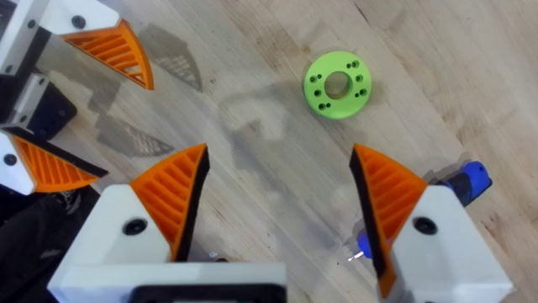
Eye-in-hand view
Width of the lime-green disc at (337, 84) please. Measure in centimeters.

around 8.9 centimeters

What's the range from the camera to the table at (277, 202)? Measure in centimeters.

around 46.7 centimeters

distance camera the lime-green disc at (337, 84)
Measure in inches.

around 17.0 inches

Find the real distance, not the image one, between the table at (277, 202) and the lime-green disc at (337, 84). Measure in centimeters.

around 19.4 centimeters

